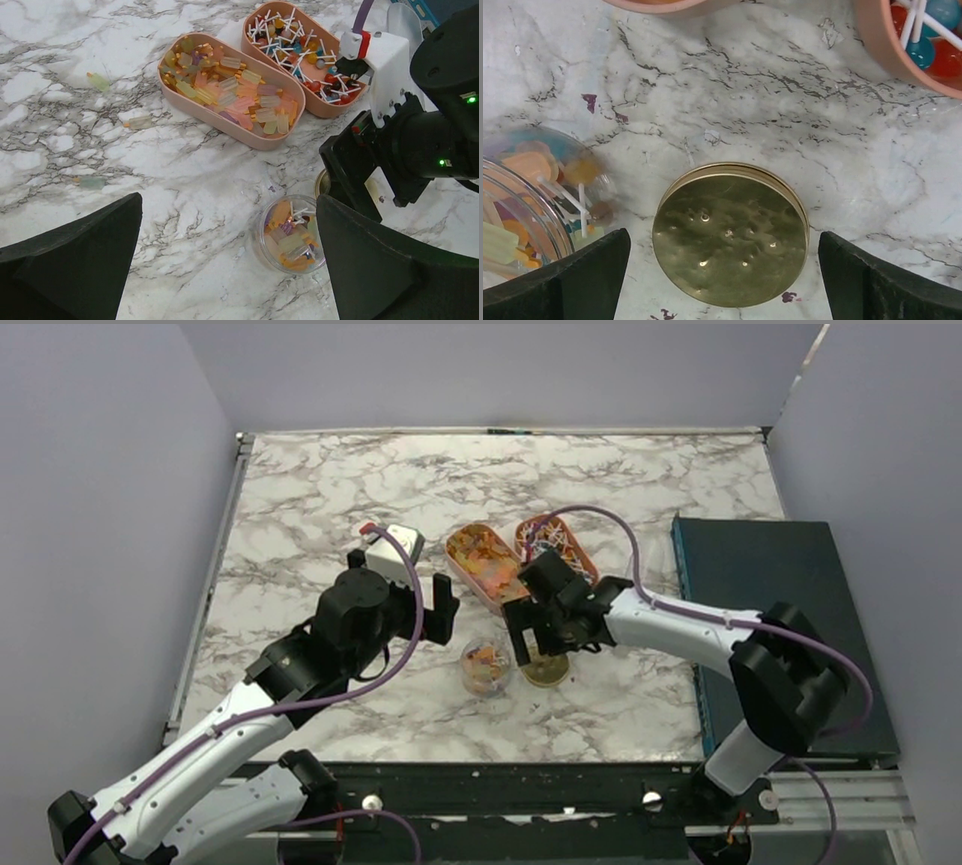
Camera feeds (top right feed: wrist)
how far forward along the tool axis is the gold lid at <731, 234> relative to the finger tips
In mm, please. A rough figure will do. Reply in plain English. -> Roughly 12 mm.
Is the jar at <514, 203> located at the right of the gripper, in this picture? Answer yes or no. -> No
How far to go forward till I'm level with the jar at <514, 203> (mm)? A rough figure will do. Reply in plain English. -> 13 mm along the approach axis.
